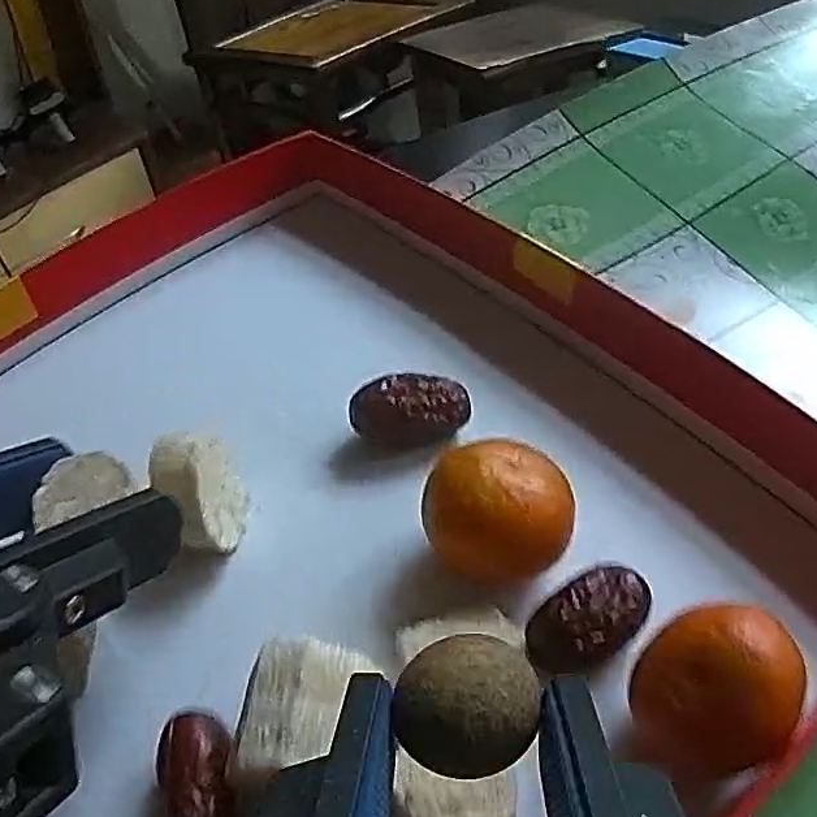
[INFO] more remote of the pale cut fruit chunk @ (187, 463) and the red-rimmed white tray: the red-rimmed white tray
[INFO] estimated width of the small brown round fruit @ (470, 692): 2.1 cm
